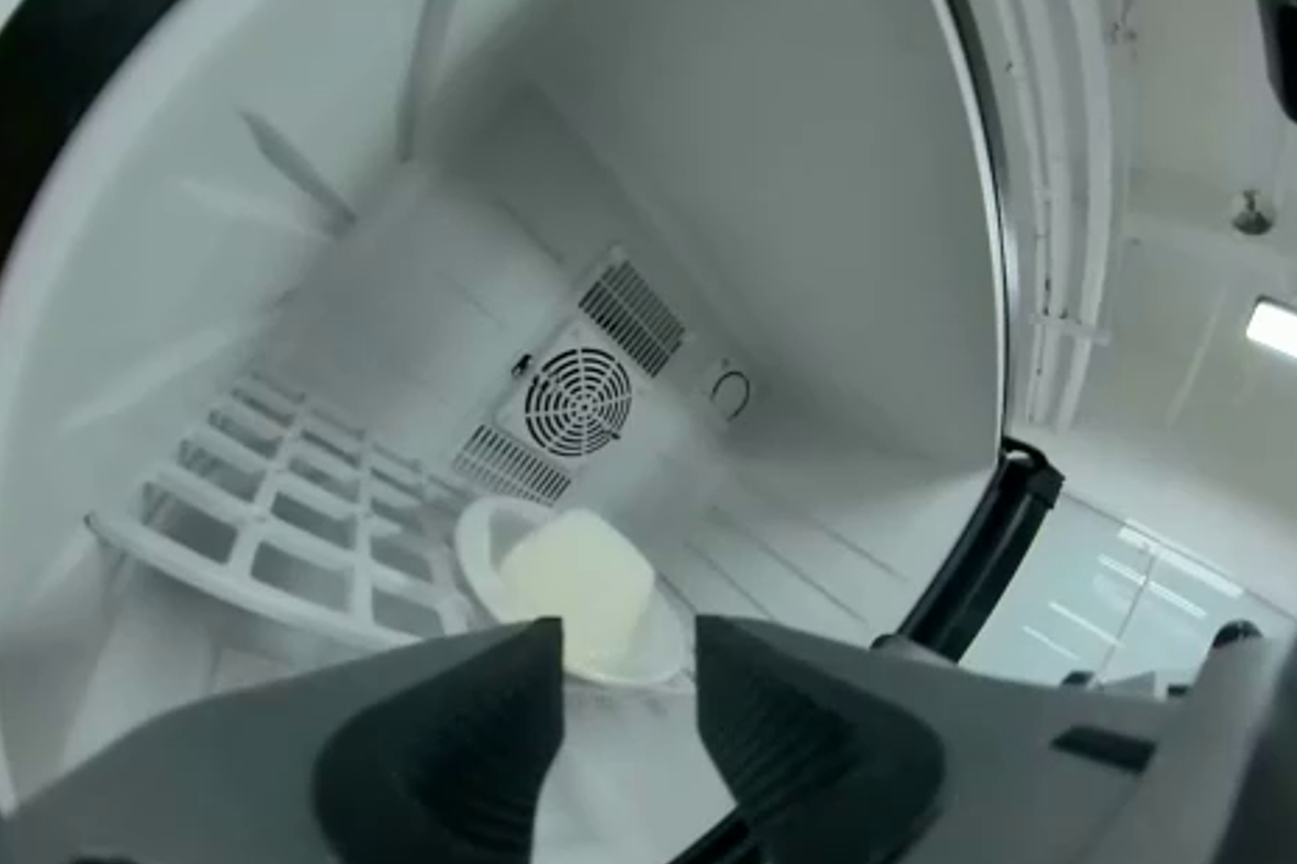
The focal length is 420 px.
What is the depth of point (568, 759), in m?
0.29
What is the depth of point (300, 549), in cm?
10.0
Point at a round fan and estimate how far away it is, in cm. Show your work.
Location: (582, 392)
Opposite edges: (578, 345), (578, 457)
Size in the image = 457 - 345 = 112 px
Real size ≈ 8.2 cm
Depth = focal length · real size / size in the image = 420 · 8.2 / 112 = 30.7 cm
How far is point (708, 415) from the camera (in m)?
0.37
